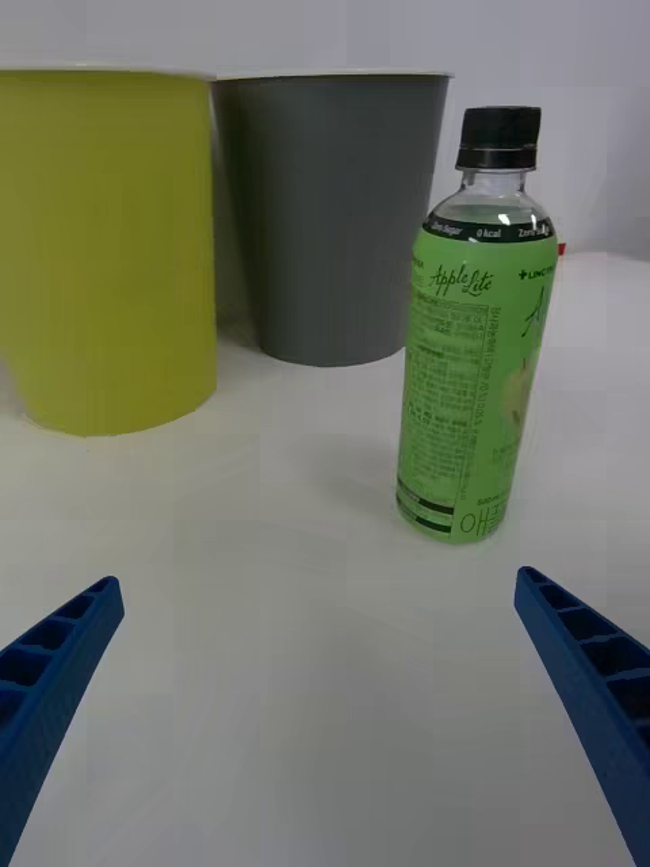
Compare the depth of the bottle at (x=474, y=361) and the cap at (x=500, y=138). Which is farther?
It would be the bottle.

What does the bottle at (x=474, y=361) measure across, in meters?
Around 0.061 meters, I'd say.

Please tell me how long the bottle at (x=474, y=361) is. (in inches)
Estimated 7.9 inches.

